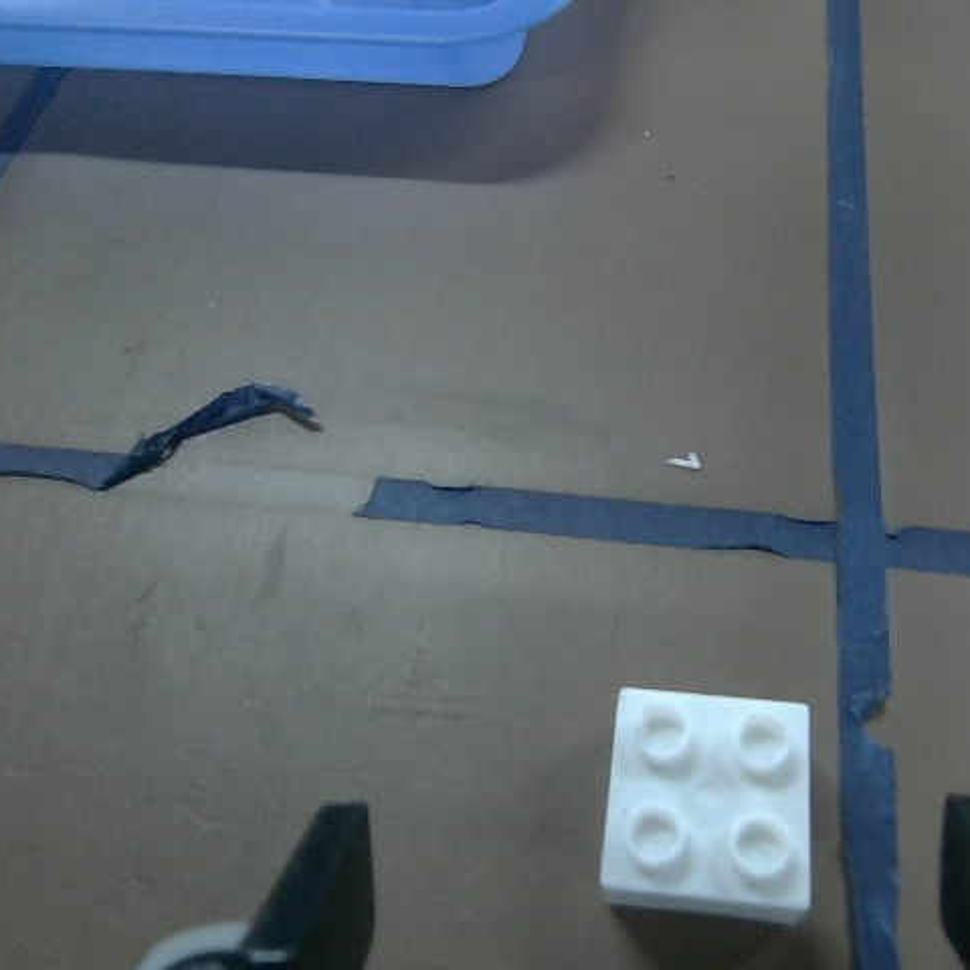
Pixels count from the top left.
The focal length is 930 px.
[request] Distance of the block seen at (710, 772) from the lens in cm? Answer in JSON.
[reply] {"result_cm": 15.1}
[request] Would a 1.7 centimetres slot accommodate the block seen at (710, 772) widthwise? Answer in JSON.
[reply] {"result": false}
